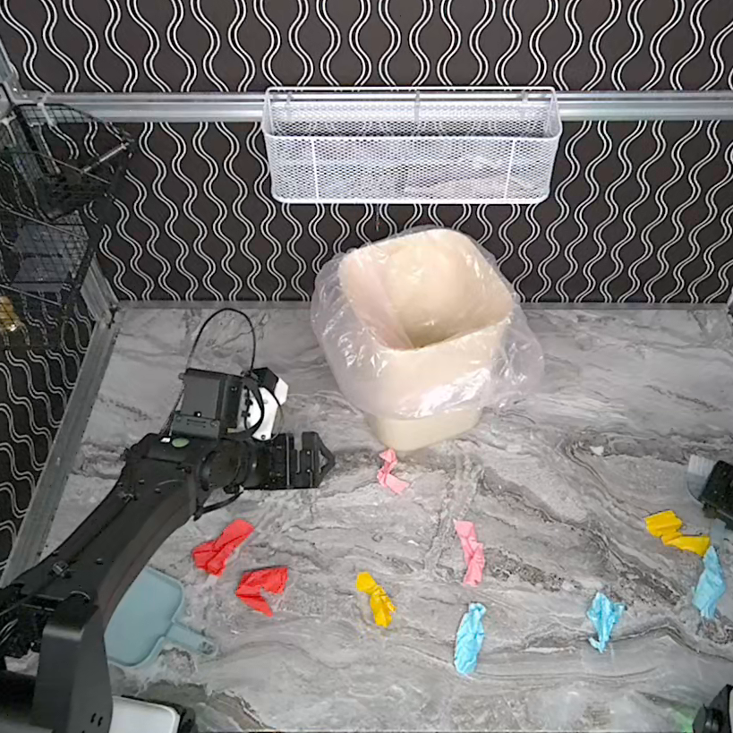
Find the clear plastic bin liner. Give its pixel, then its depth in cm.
(412, 328), 106.6 cm
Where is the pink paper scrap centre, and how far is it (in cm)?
(473, 550), 92.4 cm
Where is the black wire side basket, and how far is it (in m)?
(47, 188), 0.954 m
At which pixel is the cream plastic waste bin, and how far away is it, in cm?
(430, 314), 107.3 cm
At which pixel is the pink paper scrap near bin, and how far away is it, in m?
(389, 476), 0.987 m
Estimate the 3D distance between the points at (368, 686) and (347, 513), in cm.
23.8
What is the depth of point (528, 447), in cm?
104.3
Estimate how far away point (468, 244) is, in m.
0.949
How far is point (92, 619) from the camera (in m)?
0.436
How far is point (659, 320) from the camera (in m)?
1.214
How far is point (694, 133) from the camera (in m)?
1.005
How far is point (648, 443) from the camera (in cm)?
105.0
